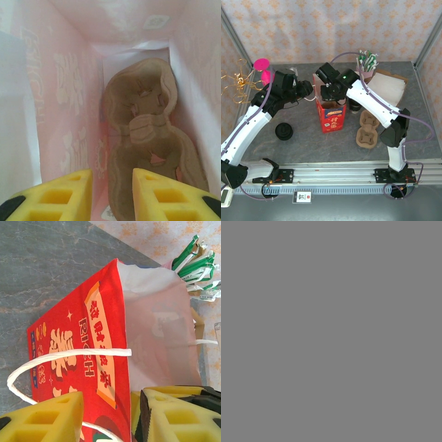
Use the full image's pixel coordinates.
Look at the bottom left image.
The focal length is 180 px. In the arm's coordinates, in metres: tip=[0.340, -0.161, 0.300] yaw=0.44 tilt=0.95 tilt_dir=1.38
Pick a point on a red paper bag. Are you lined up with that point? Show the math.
Red paper bag: at (84, 359)
Where the gripper would land if lowered vertically: (8, 386)
Gap right in the picture ≈ 0.028 m
Gap up in the picture ≈ 0.030 m
Picture right, in the arm's axes = (cos(yaw), sin(yaw)) = (cos(0.44), sin(0.44)) = (0.905, 0.426)
Picture up, in the arm's axes = (-sin(yaw), cos(yaw)) = (-0.426, 0.905)
Move = gap right * picture right + gap up * picture up = 0.028 * (0.905, 0.426) + 0.030 * (-0.426, 0.905) = (0.013, 0.039) m
Target = tip + move = (0.340, -0.161) + (0.013, 0.039) = (0.353, -0.122) m
Distance to move = sqrt(0.013^2 + 0.039^2) = 0.041 m
Lined up (within 0.02 m)? 0.041 >= 0.02, so no
